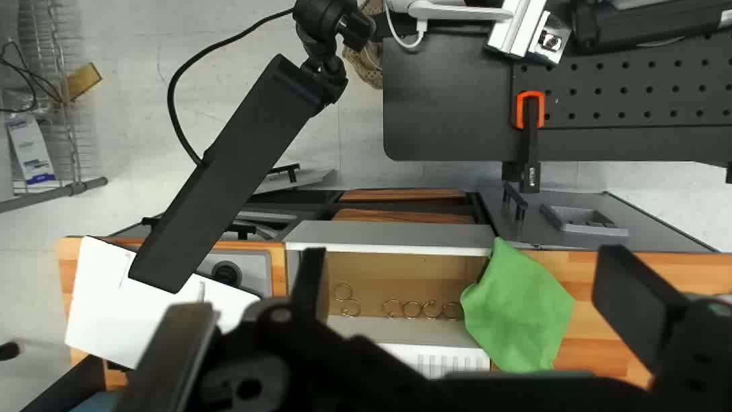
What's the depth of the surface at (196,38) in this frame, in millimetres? Roughly 1349 millimetres.
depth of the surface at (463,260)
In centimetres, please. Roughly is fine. It's roughly 84 centimetres from the lens.
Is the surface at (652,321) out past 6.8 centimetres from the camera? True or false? true
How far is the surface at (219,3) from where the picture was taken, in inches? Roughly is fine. 52 inches from the camera.
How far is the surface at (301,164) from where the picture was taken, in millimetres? Approximately 1384 millimetres.
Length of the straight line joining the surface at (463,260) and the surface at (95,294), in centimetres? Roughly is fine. Close to 64 centimetres.
